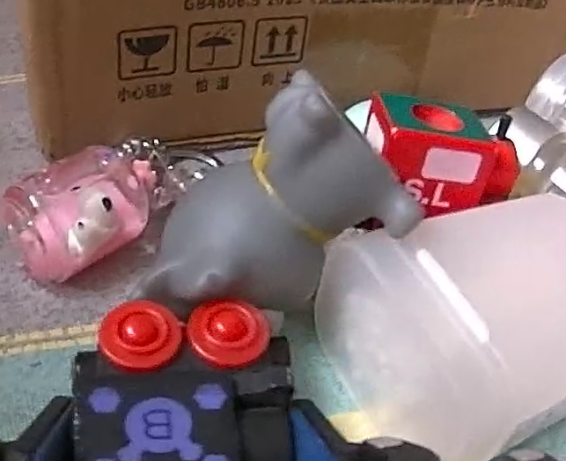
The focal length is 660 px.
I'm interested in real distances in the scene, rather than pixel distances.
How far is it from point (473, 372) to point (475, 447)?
0.066ft

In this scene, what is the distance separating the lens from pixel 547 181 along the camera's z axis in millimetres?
215

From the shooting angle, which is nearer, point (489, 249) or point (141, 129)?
point (489, 249)

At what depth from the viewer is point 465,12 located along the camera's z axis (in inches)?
9.99

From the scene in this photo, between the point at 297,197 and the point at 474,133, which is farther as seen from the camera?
the point at 474,133

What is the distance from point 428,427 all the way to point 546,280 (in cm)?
5.0

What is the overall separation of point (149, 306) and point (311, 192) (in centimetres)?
4.8

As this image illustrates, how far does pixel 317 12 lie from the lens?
0.751 feet

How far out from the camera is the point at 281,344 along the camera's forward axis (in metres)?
0.155

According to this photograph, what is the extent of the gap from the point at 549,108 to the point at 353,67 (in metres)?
0.083

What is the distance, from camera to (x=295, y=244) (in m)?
0.165

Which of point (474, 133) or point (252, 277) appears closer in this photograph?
point (252, 277)

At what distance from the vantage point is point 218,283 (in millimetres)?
158

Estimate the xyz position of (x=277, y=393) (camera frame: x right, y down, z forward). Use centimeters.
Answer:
(-0.1, 3.5, 14.0)

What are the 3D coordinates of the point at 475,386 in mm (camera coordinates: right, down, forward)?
(43, 34, 138)

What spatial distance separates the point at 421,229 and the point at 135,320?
7.7 centimetres

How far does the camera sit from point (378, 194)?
6.32 inches

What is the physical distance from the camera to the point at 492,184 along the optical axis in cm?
20.3

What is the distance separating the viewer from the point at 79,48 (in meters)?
0.202

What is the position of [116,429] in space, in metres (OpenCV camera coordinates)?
(-0.033, 0.041, 0.127)

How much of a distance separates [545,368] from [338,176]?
0.224 feet

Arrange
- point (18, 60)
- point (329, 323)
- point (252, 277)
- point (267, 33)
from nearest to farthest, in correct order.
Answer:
point (252, 277) → point (329, 323) → point (267, 33) → point (18, 60)

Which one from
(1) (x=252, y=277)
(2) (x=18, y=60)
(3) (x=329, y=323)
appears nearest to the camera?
(1) (x=252, y=277)
